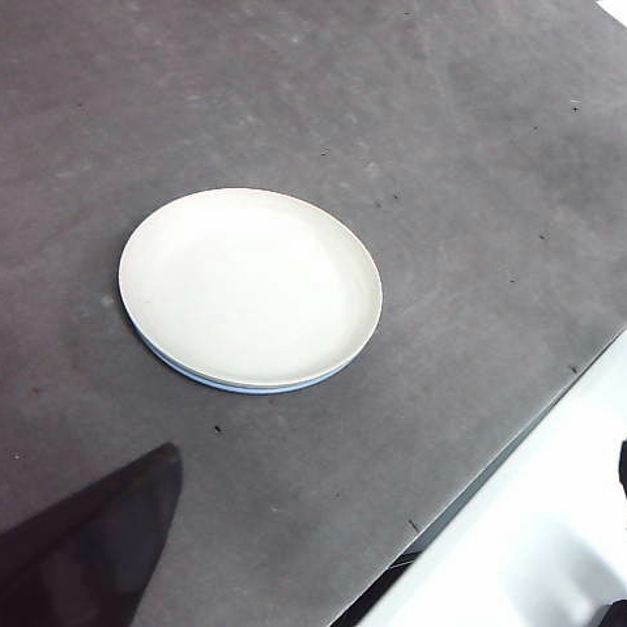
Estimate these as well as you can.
How far do the fingertips need to slide left or right to match up with the white plate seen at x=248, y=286?
=> I'd say 5.2 inches to the left.
In gripper-forward terms, how far away is the white plate from the tips?
=> Around 14.6 inches forward.
